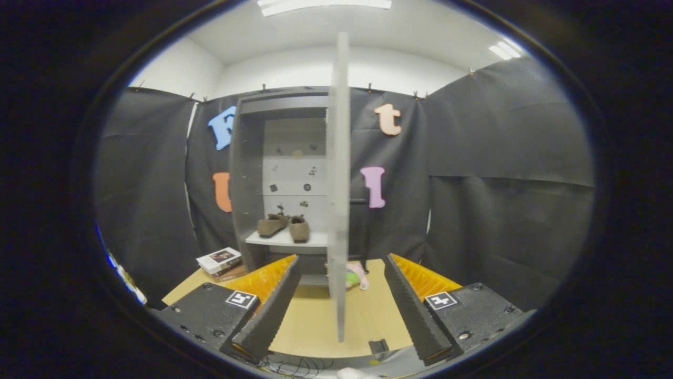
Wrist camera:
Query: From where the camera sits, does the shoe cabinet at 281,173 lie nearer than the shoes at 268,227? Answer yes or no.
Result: no
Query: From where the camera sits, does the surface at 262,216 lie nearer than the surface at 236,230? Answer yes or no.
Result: no
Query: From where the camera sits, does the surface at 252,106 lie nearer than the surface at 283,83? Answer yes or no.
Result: yes
